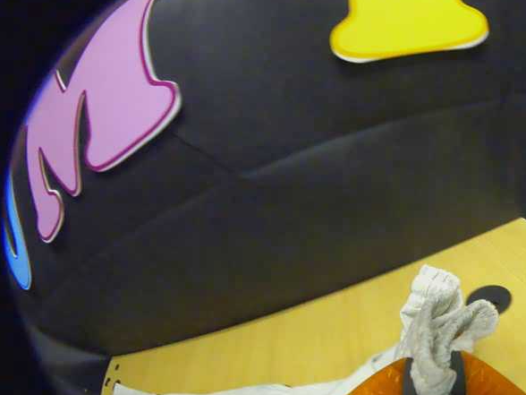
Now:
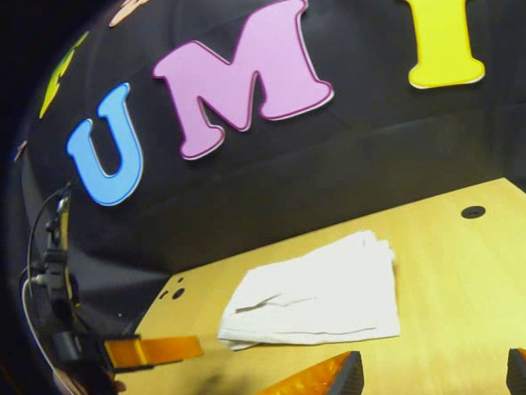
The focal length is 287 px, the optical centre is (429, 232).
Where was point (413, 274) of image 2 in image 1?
out of view
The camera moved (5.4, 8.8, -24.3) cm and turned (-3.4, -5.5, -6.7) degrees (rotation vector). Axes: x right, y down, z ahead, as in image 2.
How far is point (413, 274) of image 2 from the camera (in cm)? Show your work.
Same point in image 1: out of view, so can't triangulate
Estimated depth: about 47.1 cm
